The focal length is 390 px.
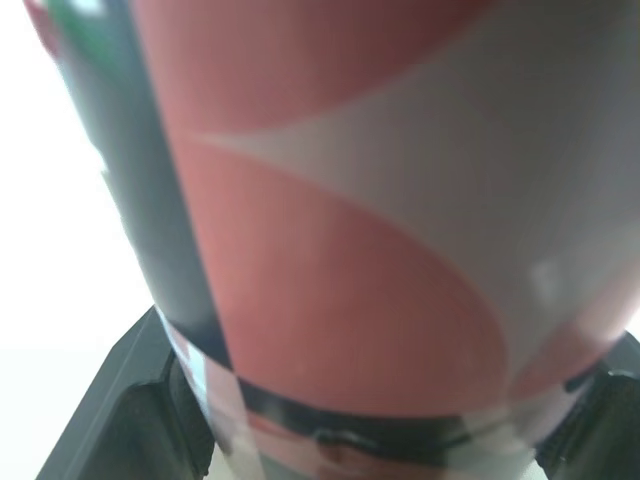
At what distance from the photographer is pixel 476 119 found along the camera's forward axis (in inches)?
1.52

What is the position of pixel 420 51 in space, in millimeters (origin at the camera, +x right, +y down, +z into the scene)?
(9, -17, 36)

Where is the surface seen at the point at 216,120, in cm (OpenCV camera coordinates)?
(-1.1, -1.2, 4.1)

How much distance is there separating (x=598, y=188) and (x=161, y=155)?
50mm

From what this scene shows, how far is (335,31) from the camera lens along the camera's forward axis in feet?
0.12

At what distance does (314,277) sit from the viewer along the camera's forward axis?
48 millimetres

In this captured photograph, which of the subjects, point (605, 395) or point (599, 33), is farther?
point (605, 395)

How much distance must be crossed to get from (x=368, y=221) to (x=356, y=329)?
1.5cm

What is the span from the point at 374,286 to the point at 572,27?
0.03m

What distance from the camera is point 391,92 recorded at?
3.8 centimetres

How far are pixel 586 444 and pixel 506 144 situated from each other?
0.172 feet

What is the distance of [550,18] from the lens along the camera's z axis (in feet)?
0.11

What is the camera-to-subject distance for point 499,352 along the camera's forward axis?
0.175 feet

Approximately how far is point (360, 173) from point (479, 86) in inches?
0.55

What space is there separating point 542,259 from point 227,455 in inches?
2.31

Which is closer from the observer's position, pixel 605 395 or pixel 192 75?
pixel 192 75

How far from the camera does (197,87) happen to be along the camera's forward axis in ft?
0.13

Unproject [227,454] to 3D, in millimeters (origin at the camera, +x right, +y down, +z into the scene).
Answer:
(-16, 37, 67)

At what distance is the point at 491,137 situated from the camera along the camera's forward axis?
0.129 ft

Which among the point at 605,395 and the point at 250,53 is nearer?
the point at 250,53

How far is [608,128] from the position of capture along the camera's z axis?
0.04 m
